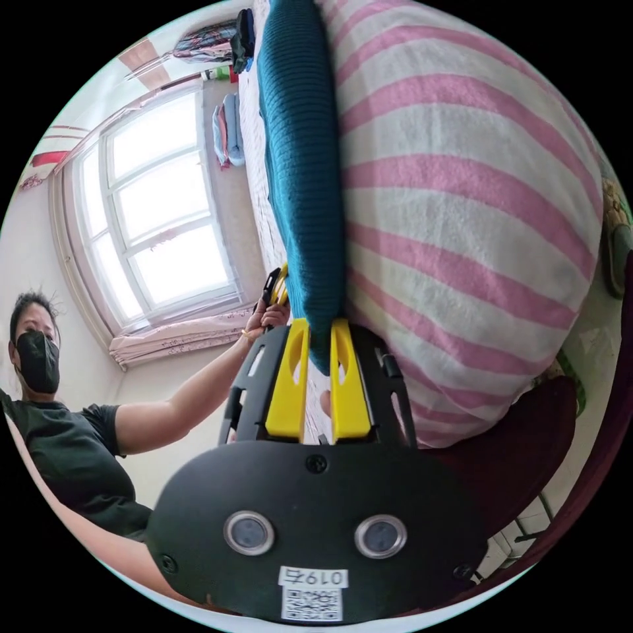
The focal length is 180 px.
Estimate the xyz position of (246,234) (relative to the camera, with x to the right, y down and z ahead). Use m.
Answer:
(-0.771, -0.910, 1.705)

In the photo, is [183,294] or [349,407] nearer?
[349,407]

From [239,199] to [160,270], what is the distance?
1.175 meters

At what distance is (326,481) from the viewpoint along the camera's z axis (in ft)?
0.133

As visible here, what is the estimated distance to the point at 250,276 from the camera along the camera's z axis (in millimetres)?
1943

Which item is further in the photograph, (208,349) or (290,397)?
(208,349)

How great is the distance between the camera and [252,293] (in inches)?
79.50

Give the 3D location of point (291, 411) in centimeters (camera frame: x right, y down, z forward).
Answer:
(-1.1, 3.5, 6.6)

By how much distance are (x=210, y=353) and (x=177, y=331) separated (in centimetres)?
50.7

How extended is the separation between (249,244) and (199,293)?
2.741 ft

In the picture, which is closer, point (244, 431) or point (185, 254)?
point (244, 431)

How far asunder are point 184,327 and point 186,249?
0.910m

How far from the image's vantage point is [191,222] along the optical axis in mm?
1468

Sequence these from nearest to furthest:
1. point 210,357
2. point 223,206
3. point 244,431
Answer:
point 244,431
point 223,206
point 210,357

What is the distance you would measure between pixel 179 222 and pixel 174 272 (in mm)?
563

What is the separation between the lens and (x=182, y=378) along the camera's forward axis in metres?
1.900

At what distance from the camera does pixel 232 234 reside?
1650 mm

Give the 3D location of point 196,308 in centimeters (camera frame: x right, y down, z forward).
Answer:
(-145.9, -16.3, 187.9)

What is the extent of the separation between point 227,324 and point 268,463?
201.7cm

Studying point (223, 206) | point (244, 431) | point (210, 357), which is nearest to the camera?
point (244, 431)

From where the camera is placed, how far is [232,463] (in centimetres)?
4.2

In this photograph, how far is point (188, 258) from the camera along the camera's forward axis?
1.649 m

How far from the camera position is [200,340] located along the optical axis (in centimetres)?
200.4
